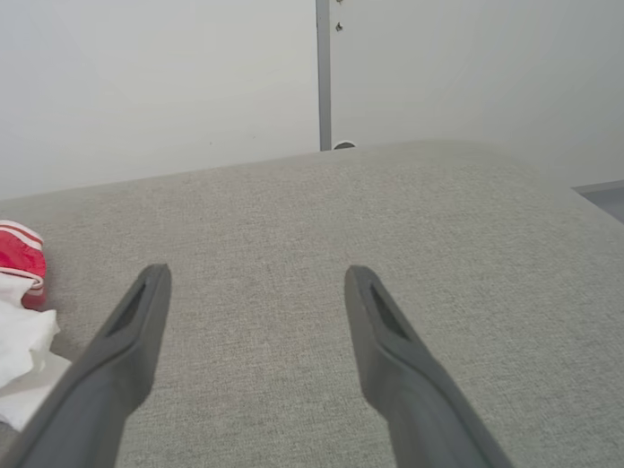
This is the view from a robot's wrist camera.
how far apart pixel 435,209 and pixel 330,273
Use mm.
The direct distance between pixel 435,209 and pixel 330,273 works out to 117 mm.
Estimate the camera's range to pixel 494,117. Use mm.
Pixel 494,117 lies at roughly 782 mm from the camera.
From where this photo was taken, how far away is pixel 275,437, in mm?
Pixel 275,437 is at a depth of 199 mm.
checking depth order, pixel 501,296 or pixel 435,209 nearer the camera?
Of pixel 501,296 and pixel 435,209, the one in front from the camera's view is pixel 501,296.
